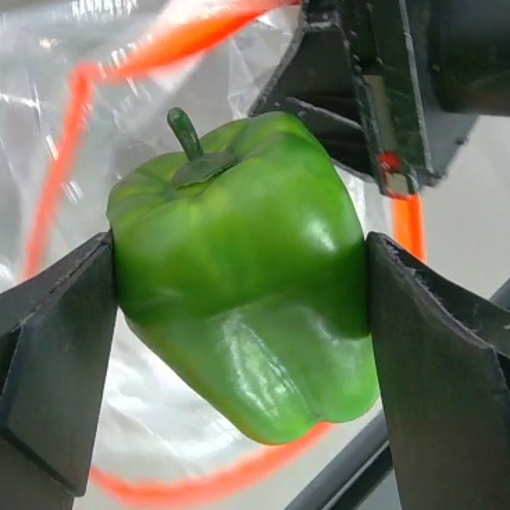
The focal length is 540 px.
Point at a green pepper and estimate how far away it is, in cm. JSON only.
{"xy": [241, 249], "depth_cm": 12.4}
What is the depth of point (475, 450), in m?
0.07
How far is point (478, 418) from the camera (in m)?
0.07
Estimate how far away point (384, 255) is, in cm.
12.7
